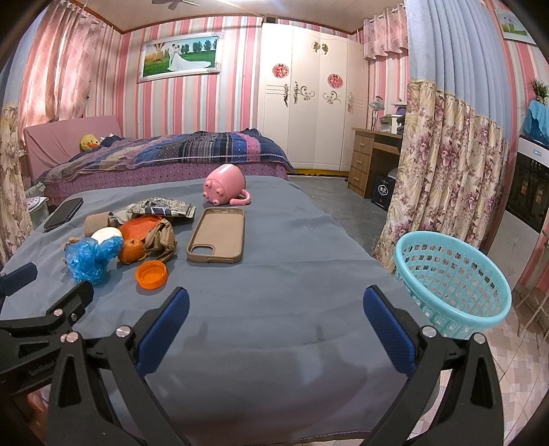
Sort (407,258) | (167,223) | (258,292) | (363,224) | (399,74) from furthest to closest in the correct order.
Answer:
(399,74)
(363,224)
(407,258)
(167,223)
(258,292)

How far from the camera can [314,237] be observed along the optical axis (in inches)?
12.95

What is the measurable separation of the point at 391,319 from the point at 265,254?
0.714 feet

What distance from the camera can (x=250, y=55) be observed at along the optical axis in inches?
95.51

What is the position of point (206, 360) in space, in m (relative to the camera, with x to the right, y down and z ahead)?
(-0.056, 0.112, 0.142)

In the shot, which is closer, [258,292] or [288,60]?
[258,292]

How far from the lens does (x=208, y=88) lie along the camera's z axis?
2.564 metres

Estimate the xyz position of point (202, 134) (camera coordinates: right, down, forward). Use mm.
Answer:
(-834, -1040, 2175)

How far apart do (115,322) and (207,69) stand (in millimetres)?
3397

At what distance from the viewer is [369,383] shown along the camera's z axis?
4.96 inches

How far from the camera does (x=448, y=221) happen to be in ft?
2.692

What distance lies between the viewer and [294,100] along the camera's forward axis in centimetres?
235.6

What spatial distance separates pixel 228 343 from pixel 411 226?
3.169 feet

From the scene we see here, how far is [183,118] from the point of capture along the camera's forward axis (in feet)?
8.847

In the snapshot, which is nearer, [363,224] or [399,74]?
[363,224]

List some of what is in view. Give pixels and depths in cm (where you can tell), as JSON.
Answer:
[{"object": "floral curtain", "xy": [446, 165], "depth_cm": 67.8}, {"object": "teal basket", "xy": [453, 278], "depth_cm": 32.6}, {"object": "cap", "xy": [151, 274], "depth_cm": 22.2}, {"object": "blue bag", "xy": [88, 257]}]

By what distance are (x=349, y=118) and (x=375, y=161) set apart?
3.403 ft

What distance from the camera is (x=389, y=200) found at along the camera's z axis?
1801 millimetres
